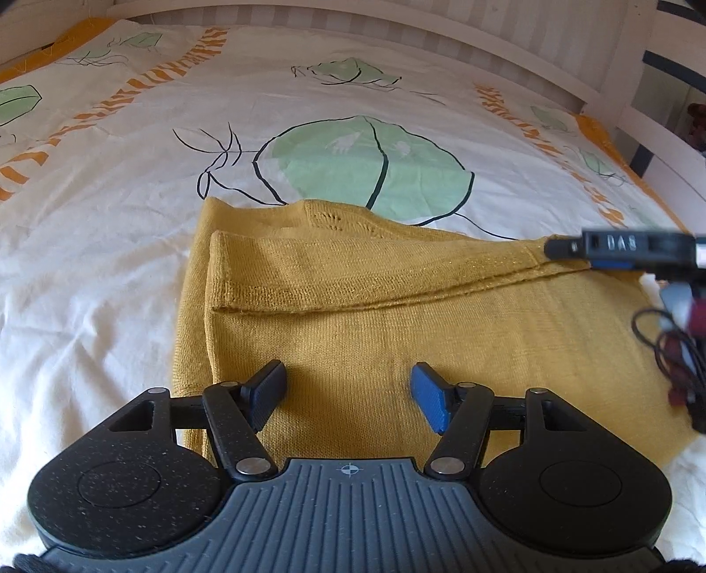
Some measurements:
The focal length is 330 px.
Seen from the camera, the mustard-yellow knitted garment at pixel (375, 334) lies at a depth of sixteen centimetres.
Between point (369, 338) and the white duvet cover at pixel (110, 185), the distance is twenty-five centimetres.
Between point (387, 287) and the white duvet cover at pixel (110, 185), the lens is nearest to point (387, 287).
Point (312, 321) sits sixteen centimetres from the camera.
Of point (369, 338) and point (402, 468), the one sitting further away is point (369, 338).
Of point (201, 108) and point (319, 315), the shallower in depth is point (319, 315).
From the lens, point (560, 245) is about nineteen centimetres away.
